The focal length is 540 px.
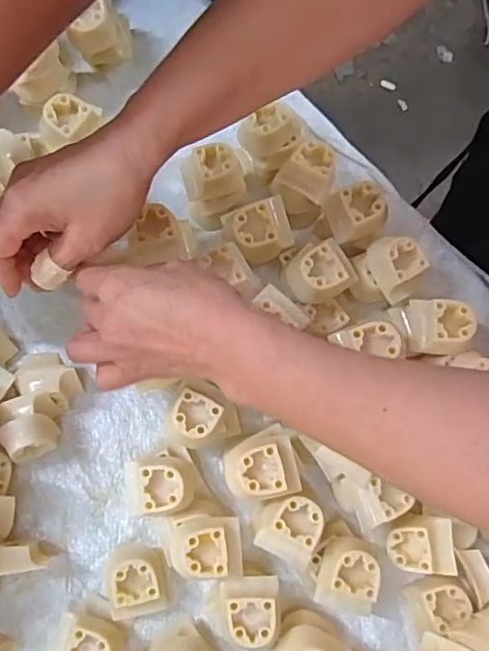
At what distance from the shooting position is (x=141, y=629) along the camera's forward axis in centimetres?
35.8

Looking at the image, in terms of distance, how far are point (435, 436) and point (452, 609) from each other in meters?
0.214

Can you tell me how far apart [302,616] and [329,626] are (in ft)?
0.060

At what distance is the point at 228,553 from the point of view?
0.335 m

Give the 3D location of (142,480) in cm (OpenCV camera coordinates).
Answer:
(-6.9, 10.5, 34.5)

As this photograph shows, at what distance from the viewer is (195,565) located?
12.86 inches

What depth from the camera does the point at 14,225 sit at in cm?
29.6

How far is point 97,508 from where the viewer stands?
0.374 meters

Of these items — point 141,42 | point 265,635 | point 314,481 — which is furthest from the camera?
point 141,42

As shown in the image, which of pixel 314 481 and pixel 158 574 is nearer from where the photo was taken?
pixel 158 574

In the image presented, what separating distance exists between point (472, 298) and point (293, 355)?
244 millimetres

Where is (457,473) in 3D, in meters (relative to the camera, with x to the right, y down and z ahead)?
(0.087, 0.064, 0.232)

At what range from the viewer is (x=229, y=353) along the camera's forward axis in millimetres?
280

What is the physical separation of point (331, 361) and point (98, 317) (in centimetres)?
14.2

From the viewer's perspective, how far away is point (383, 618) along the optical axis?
37.8 cm

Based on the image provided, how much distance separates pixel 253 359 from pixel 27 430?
0.176 meters

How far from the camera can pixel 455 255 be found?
46.7cm

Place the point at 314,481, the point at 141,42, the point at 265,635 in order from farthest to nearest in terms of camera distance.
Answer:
the point at 141,42 > the point at 314,481 > the point at 265,635

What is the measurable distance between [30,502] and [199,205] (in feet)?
0.836

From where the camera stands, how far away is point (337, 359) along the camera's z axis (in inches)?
10.60

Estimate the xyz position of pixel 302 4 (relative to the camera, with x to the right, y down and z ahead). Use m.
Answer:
(0.025, -0.149, 0.278)

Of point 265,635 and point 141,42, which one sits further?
point 141,42
